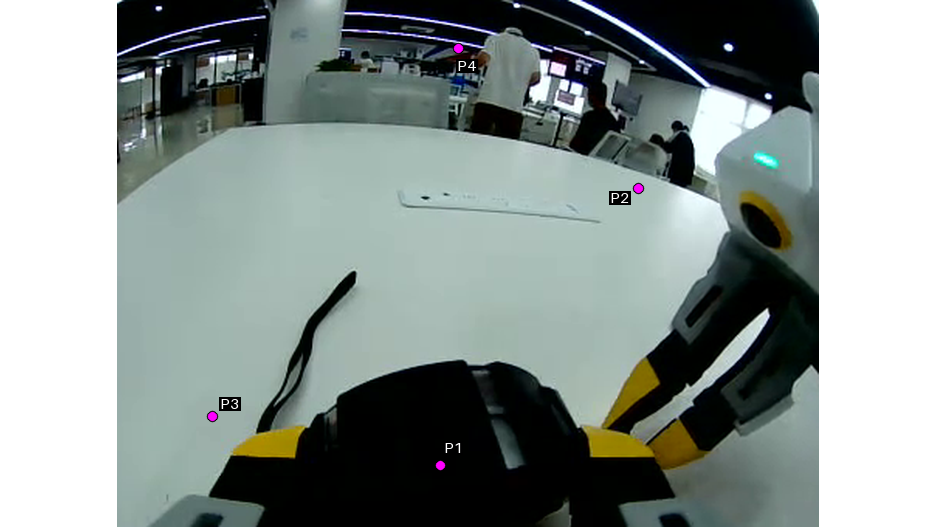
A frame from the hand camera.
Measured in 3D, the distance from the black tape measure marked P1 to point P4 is 7.13 meters.
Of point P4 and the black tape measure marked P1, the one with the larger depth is point P4.
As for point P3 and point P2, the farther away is point P2.
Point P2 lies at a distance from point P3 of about 1.02 meters.
